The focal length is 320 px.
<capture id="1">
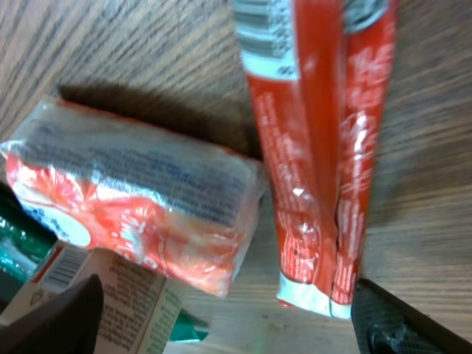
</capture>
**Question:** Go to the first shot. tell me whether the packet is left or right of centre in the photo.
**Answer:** left

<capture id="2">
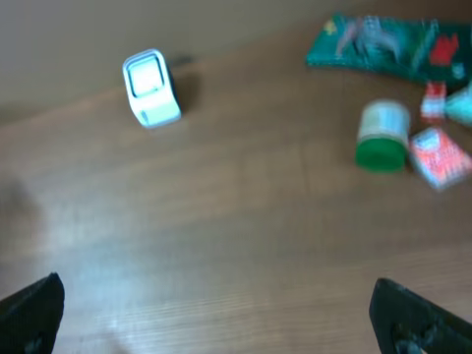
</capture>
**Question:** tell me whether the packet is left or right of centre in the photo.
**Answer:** right

